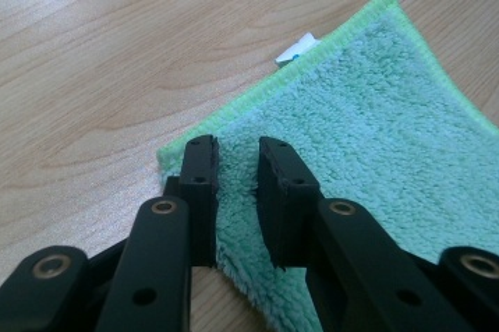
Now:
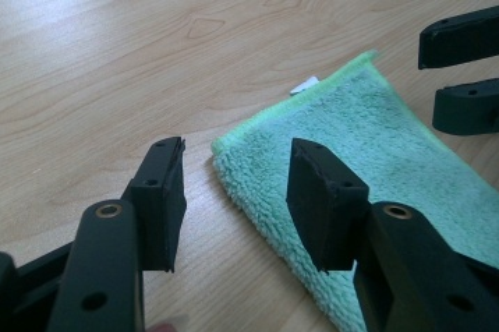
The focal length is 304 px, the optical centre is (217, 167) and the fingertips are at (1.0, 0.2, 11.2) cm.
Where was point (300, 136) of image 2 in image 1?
[281, 128]
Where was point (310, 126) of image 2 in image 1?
[299, 111]
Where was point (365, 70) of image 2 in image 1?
[389, 17]
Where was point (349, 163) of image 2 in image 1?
[356, 162]
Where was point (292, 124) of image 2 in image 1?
[271, 115]
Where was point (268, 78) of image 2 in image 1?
[244, 40]
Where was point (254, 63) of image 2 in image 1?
[225, 19]
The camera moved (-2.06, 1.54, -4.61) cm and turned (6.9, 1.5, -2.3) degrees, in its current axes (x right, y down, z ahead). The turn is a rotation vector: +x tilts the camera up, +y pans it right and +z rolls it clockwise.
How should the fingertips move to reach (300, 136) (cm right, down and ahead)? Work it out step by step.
Match in image 1: (281, 128)
Lens distortion: small
Corrected for the turn = (281, 128) rotated by (-6.9, -1.5, 2.3) degrees = (273, 167)
Disparity in y = 167 − 136 = 31 px
Pixels from centre = 167 − 167 = 0 px
Depth = (focal length × move down − pixels from centre × move ahead) / disparity = (304 × 1.54 − 0 × (-4.61)) / 31 = (468.16 − 0) / 31 = 468.16 / 31 = 15.1 cm
Right of the camera = (x − centre x) × depth / focal length = (300 − 217) × 15.1 / 304 = 4.1 cm
Down from the camera = (y − centre y) × depth / focal length = (136 − 167) × 15.1 / 304 = -1.5 cm
Offset = (right, down, depth) − fingertips = (4.1, -1.5, 15.1) − (1.0, 0.2, 11.2) = (3.1, -1.7, 3.9) cm
Would closing now pinch that exact spot? no
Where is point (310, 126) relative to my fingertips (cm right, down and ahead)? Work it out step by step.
Match in image 1: (299, 111)
Lens distortion: small
Corrected for the turn = (299, 111) rotated by (-6.9, -1.5, 2.3) degrees = (291, 152)
Disparity in y = 152 − 126 = 26 px
Pixels from centre = 152 − 167 = -15 px
Depth = (focal length × move down − pixels from centre × move ahead) / disparity = (304 × 1.54 − (-15) × (-4.61)) / 26 = (468.16 − 69.15) / 26 = 399.01 / 26 = 15.3 cm
Right of the camera = (x − centre x) × depth / focal length = (310 − 217) × 15.3 / 304 = 4.7 cm
Down from the camera = (y − centre y) × depth / focal length = (126 − 167) × 15.3 / 304 = -2.1 cm
Offset = (right, down, depth) − fingertips = (4.7, -2.1, 15.3) − (1.0, 0.2, 11.2) = (3.7, -2.3, 4.1) cm
Would closing now pinch that exact spot? no
